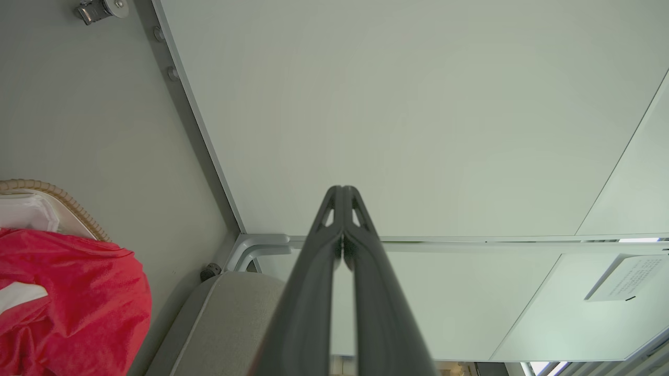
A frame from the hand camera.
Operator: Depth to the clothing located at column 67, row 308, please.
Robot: Roughly 33 centimeters
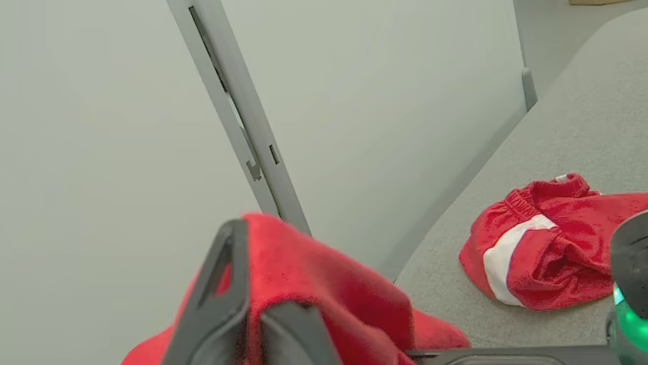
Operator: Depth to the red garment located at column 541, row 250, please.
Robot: Roughly 51 centimeters
